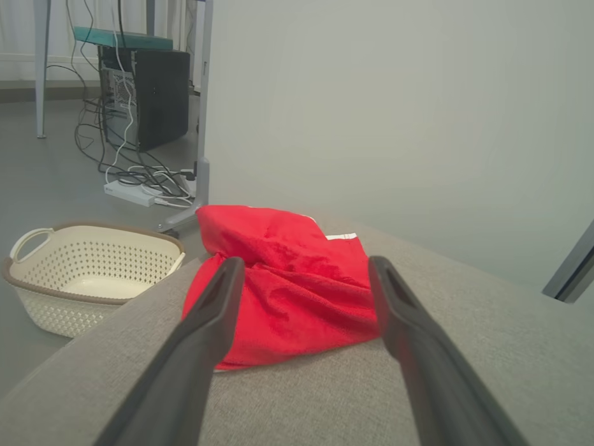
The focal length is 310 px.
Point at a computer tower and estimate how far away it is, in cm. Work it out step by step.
Pixel: (149, 80)
Edge pixels: (141, 150), (144, 49)
Span in the image = √((144 − 141)² + (150 − 49)²) = 101 px
Real span ≈ 37.9 cm
Distance from the camera = focal length × real span / span in the image = 310 × 37.9 / 101 = 116.3 cm
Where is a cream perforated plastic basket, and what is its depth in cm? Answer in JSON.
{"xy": [98, 262], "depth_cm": 72.9}
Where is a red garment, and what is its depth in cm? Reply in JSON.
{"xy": [305, 308], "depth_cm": 25.8}
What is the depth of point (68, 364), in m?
0.224
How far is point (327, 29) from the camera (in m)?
0.623
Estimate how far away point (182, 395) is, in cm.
6.2
